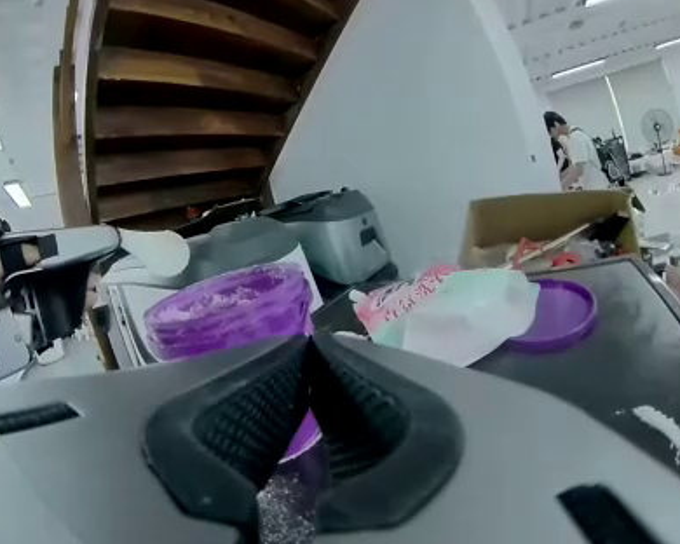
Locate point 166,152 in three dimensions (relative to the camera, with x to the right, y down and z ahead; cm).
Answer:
(-100.0, -64.2, 120.2)

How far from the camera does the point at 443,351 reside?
0.293 m

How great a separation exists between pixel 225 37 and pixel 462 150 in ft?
4.155

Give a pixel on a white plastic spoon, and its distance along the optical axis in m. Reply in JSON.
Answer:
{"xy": [150, 255], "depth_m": 0.226}

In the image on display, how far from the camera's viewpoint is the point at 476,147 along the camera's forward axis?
110.2cm

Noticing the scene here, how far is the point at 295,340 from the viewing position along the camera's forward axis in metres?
0.109

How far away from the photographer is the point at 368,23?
3.384 feet

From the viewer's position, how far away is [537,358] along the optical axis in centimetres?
26.6

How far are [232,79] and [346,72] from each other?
25.94 inches

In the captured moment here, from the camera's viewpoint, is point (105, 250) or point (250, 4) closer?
point (105, 250)

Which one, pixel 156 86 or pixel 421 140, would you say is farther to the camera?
pixel 421 140

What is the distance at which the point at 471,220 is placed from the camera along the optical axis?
0.821m

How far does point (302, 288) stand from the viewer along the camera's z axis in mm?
242

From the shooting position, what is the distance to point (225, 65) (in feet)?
3.228

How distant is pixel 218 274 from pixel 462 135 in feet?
4.038

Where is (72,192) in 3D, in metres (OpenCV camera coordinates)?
(-1.467, -0.341, 0.980)

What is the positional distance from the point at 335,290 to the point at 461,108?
1.057m

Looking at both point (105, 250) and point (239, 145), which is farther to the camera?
point (239, 145)
